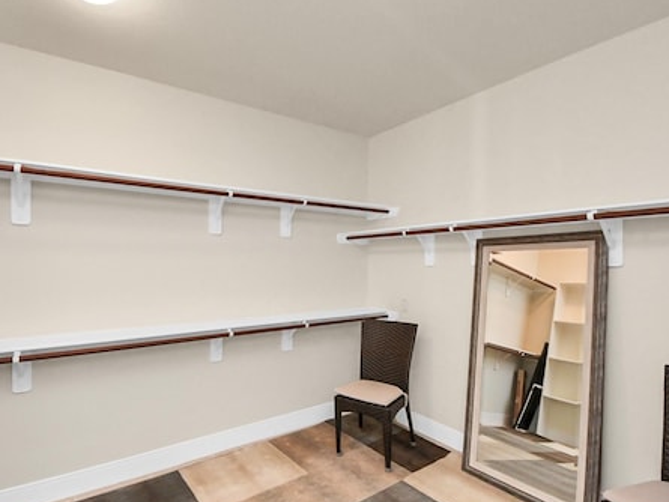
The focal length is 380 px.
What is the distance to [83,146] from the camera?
2130mm

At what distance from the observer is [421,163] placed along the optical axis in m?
3.01

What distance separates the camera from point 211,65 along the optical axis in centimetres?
220

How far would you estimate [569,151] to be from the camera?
225 cm

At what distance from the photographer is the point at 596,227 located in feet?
7.04

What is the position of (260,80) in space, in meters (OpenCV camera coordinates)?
(-0.47, -1.06, 2.39)

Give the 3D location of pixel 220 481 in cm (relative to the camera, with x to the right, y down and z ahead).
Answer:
(-69, 138, 219)

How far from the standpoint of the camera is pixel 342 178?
327 cm

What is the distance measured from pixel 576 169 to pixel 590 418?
1316 mm

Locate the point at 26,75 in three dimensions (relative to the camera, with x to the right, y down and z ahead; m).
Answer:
(-1.65, -0.93, 1.97)

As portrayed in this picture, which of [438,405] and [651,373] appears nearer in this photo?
[651,373]

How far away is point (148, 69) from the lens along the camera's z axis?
2.23 m

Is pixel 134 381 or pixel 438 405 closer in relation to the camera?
pixel 134 381

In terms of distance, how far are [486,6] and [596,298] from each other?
1506 mm

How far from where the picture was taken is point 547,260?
225 centimetres

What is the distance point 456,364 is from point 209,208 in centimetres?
202

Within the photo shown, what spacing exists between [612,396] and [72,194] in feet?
10.1

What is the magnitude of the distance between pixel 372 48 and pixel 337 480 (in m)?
2.47

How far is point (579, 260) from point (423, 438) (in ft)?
5.43

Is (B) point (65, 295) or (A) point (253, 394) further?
(A) point (253, 394)

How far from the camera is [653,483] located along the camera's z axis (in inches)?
64.4
